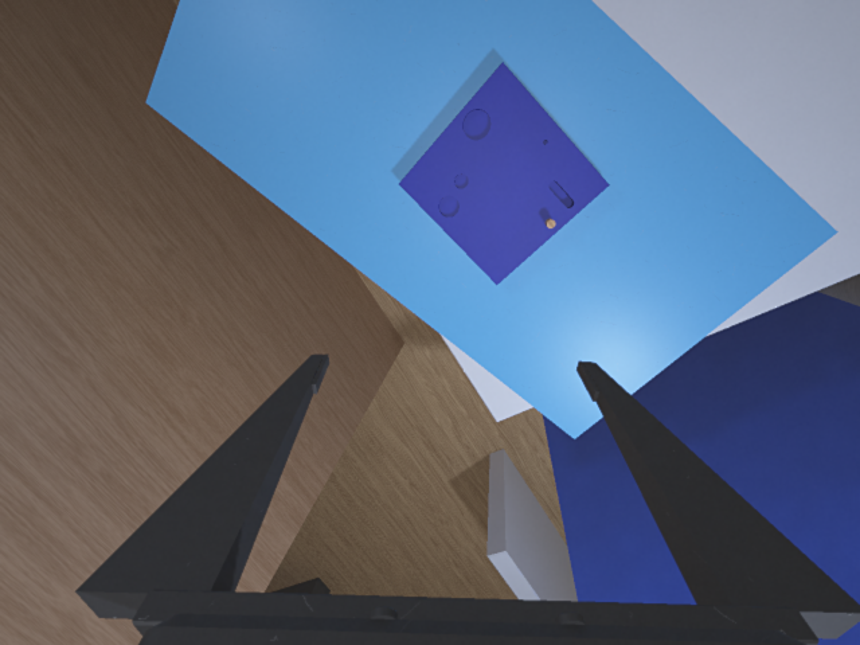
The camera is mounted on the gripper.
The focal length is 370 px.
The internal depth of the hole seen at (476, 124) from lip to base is 0.5cm.
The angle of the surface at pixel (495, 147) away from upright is 90 deg.
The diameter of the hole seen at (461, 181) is 1.5cm.
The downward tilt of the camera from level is 67 deg.
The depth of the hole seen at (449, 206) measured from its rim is 0.4cm.
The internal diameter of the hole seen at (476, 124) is 2.8cm.
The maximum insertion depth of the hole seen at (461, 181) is 0.4cm.
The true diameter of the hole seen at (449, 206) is 2.3cm.
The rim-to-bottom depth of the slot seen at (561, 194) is 1.2cm.
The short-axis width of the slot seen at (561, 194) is 0.9cm.
